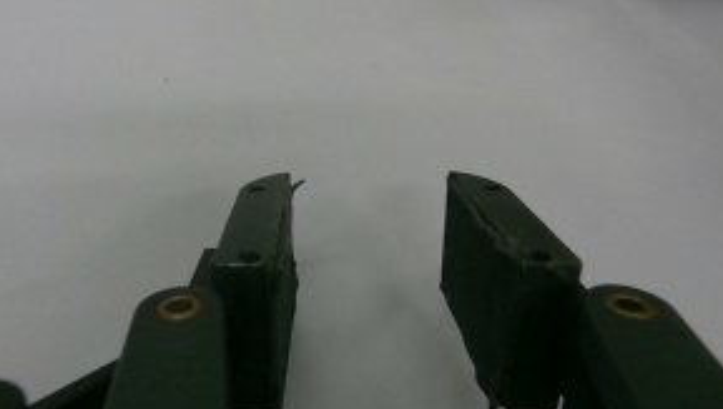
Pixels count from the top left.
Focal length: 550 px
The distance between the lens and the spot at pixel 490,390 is 8.0 centimetres.
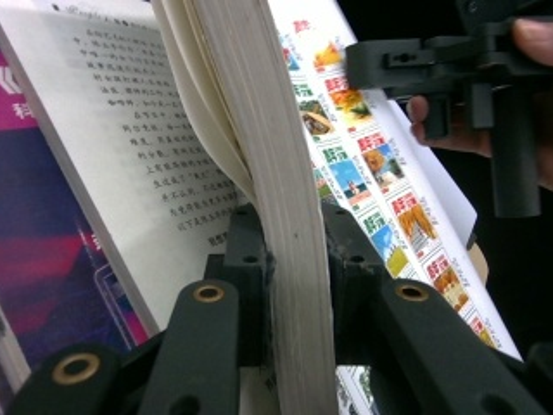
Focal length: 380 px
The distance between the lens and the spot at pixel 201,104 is 9.2 centimetres.
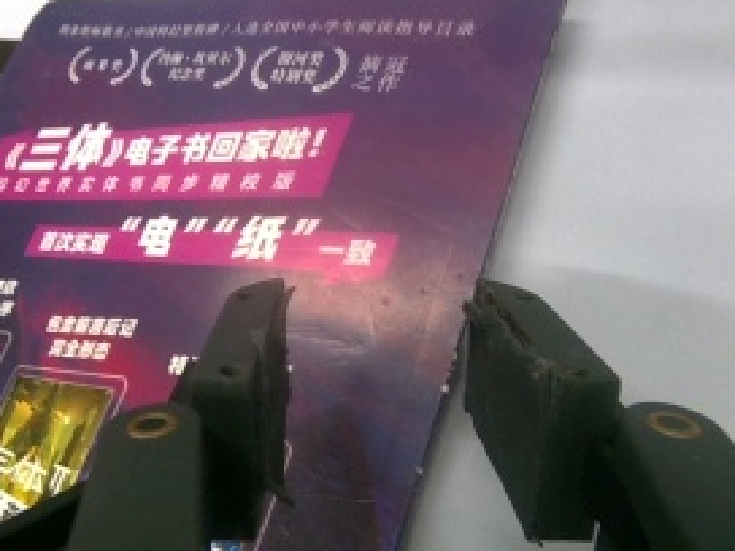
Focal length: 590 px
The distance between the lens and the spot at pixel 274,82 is 15.7 centimetres.
